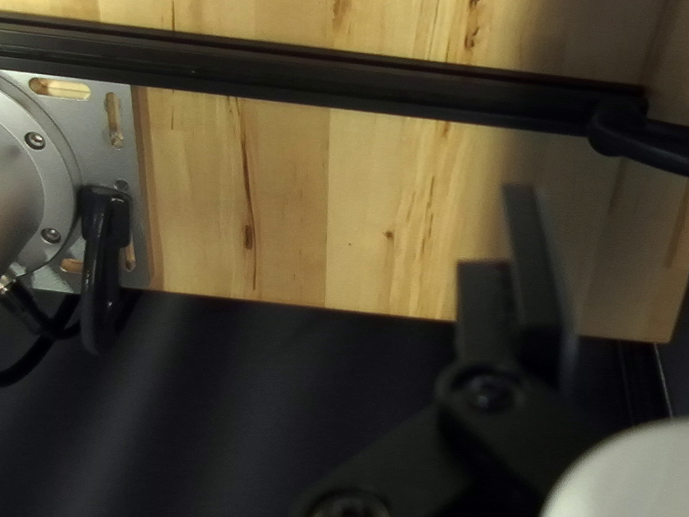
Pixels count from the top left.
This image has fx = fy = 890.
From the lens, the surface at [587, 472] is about 7 centimetres away.
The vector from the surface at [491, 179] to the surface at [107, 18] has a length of 19 centimetres.
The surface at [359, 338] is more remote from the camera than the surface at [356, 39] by 27 centimetres.
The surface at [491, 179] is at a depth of 43 centimetres.
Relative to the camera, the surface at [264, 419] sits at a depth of 64 centimetres.
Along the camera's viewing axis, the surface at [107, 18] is 41 centimetres out.
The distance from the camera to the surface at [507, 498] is 10 centimetres.
